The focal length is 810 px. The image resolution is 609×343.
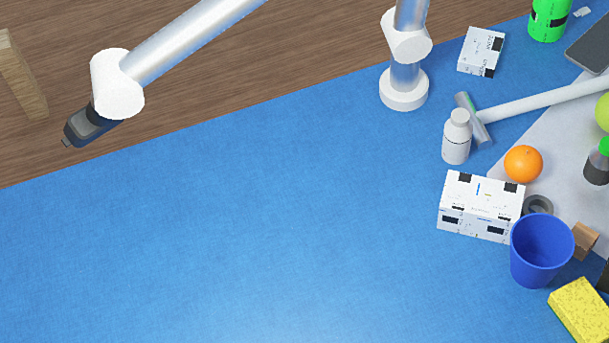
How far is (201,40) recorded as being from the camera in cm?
108.0

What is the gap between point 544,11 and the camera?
1.43m

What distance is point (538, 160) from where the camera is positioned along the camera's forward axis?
4.285 feet

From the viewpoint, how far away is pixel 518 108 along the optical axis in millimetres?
1398

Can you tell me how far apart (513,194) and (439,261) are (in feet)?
0.51

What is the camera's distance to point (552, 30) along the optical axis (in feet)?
4.80

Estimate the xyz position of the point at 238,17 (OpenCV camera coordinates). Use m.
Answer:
(-0.088, -0.205, 1.078)

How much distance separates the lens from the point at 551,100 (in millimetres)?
1404

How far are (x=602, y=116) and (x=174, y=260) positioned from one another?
0.74 m

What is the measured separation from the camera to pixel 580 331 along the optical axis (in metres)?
1.17

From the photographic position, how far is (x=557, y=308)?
120.1cm

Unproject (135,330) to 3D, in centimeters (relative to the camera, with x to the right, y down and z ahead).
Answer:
(-26.0, 24.4, 125.9)
